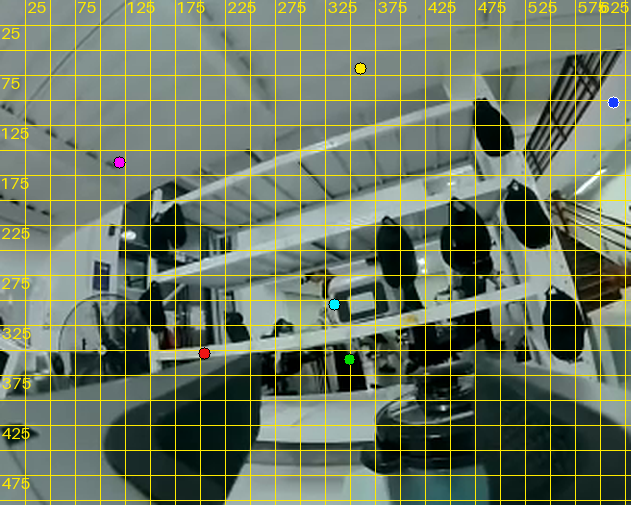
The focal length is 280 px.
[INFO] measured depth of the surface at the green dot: 2.59m
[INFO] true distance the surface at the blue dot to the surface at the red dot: 5.30m
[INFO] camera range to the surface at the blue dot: 2.29m
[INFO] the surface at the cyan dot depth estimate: 1.32m
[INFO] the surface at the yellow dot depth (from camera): 1.98m
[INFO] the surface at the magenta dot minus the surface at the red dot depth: 1.42m
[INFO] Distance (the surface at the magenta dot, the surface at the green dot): 3.11m
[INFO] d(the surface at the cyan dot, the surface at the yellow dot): 1.84m
